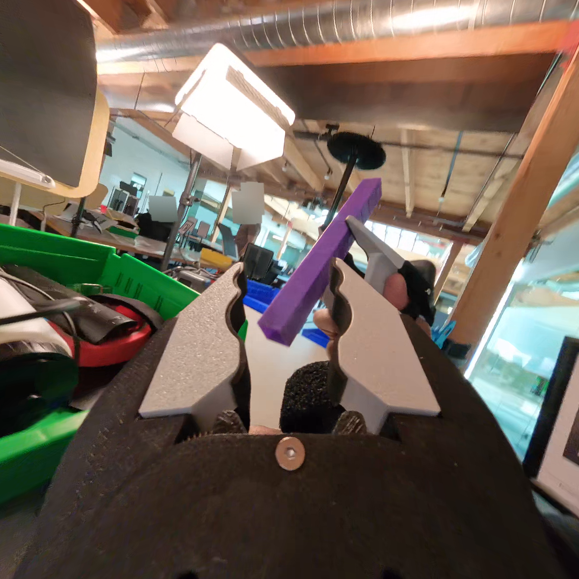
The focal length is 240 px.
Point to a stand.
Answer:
[182,206]

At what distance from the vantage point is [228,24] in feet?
6.67

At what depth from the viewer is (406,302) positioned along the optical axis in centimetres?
22.7

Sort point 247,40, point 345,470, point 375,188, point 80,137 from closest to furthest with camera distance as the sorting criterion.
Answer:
point 345,470 → point 375,188 → point 80,137 → point 247,40

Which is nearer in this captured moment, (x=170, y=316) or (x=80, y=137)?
(x=170, y=316)

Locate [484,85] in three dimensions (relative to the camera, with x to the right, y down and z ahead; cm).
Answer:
(137.2, -143.8, 170.9)

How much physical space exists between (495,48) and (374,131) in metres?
2.09

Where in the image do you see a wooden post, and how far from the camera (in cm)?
(507, 235), 138.7 cm

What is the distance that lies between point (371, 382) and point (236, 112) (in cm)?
67.2

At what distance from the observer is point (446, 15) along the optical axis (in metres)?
1.33

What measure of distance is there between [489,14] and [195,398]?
84.95 inches

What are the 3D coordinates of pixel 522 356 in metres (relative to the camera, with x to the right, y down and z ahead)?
(3.403, 0.979, 3.544)

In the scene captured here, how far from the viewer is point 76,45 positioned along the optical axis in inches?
18.20

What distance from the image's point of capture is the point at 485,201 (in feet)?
12.85

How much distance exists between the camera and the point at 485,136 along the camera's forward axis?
3.02 meters

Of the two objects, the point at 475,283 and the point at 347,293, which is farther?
the point at 475,283

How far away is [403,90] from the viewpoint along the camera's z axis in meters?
1.97

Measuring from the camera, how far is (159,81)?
11.652ft

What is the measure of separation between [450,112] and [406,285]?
234.4 cm
